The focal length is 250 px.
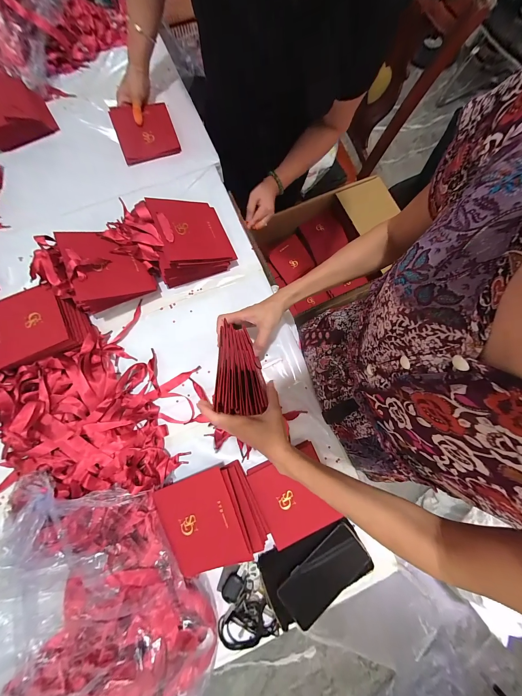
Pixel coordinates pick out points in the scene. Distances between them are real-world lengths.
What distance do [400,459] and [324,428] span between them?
0.240 meters

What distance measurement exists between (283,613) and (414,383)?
19.70 inches

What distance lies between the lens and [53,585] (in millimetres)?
380

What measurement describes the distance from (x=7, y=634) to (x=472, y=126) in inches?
32.62

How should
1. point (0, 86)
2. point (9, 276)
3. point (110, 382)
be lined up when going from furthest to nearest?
1. point (0, 86)
2. point (9, 276)
3. point (110, 382)

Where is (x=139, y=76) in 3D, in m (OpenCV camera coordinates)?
(-0.301, -0.671, 0.623)

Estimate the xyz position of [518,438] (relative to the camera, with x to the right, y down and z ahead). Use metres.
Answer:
(0.168, 0.060, 0.165)

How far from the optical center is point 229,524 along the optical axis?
40.9 cm

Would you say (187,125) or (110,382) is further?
(187,125)

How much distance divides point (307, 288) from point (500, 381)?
12.65 inches

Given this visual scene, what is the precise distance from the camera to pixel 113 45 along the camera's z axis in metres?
0.761

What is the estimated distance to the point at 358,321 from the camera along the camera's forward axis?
44.0 cm

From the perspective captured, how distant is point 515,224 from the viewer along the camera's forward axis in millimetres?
169

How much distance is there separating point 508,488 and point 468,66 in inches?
95.32

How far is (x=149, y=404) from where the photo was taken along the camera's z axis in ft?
1.713

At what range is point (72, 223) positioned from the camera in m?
0.643

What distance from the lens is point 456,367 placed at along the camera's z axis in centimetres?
19.4

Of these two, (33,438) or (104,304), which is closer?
(33,438)

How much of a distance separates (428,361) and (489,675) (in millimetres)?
1875

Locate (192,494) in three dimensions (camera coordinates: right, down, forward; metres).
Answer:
(-0.117, 0.252, 0.433)

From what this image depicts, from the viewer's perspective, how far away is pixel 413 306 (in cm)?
22.4

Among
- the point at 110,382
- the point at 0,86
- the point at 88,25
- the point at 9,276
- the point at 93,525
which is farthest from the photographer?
the point at 88,25

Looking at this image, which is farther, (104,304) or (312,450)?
(104,304)
